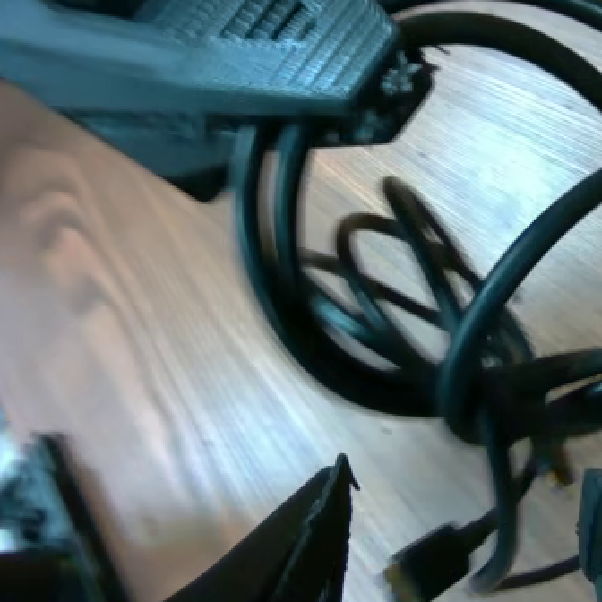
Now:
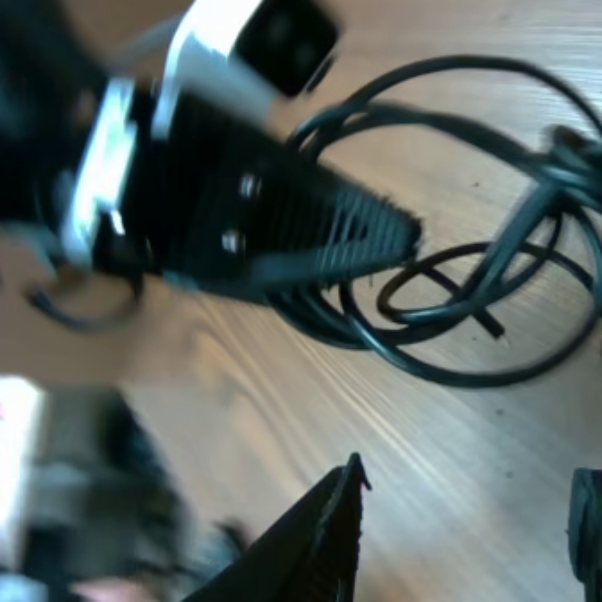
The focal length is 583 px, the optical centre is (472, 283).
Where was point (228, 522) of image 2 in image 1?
[50, 434]
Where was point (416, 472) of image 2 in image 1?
[290, 414]
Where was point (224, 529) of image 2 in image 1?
[43, 439]
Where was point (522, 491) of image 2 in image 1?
[396, 449]
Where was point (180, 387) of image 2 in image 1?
[24, 281]
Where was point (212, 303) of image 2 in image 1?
[92, 198]
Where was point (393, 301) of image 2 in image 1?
[308, 245]
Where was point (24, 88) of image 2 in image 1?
out of view
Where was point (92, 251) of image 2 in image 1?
moved
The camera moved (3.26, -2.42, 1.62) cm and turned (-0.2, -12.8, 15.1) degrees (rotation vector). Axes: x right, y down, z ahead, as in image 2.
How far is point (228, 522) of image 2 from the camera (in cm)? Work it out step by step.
In image 1: (50, 434)
Lens distortion: too large to triangulate
Depth ≈ 61.0 cm
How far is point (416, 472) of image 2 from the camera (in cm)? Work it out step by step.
In image 1: (290, 414)
Lens distortion: small
Corrected for the turn = (290, 414) rotated by (0.2, 12.8, -15.1) degrees = (462, 432)
Disparity in x = 462 - 416 = 46 px
Pixels from centre = 462 - 472 = -10 px
Depth = (focal length × move right - pixels from centre × move ahead) / disparity = (583 × 3.26 - (-10) × 1.62) / 46 = (1900.58 - (-16.2)) / 46 = 1916.78 / 46 = 41.7 cm
